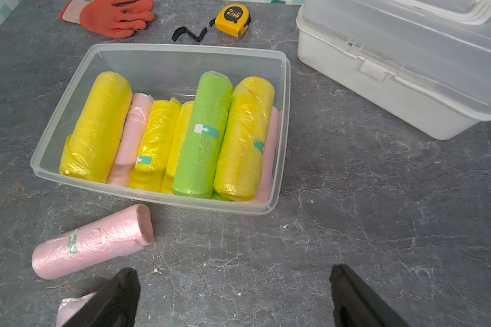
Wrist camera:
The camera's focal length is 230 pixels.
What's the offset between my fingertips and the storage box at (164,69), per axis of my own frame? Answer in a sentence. The fingertips need to go 11.2 cm to the left, 3.2 cm up and 32.8 cm forward.
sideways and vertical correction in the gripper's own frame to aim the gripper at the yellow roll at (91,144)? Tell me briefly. Shift 17.4 cm to the left and 3.1 cm down.
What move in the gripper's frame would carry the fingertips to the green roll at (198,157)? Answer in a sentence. The gripper should go 3.8 cm to the left, 3.1 cm down and 16.6 cm forward.
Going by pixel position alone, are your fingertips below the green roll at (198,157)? Yes.
